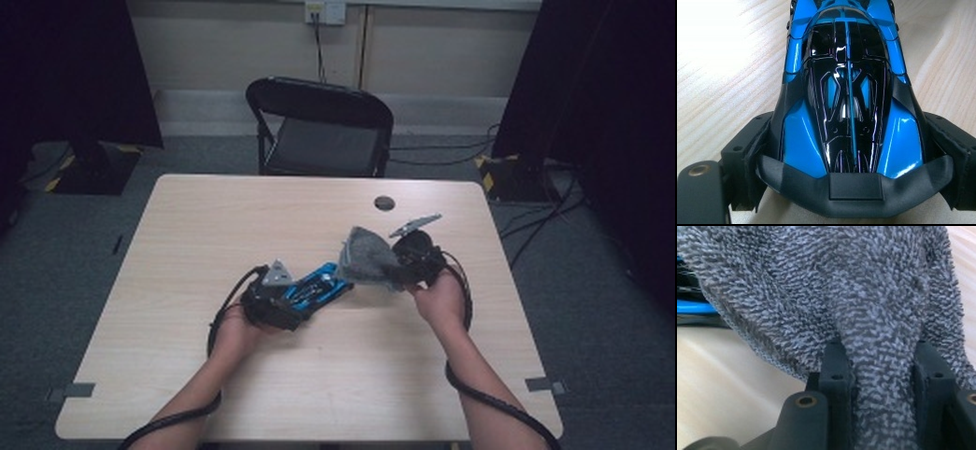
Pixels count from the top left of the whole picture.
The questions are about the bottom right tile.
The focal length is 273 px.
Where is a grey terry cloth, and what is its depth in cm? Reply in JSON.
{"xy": [837, 279], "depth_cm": 10.7}
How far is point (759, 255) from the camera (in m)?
0.12
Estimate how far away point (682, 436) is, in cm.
16.7
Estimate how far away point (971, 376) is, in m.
0.11
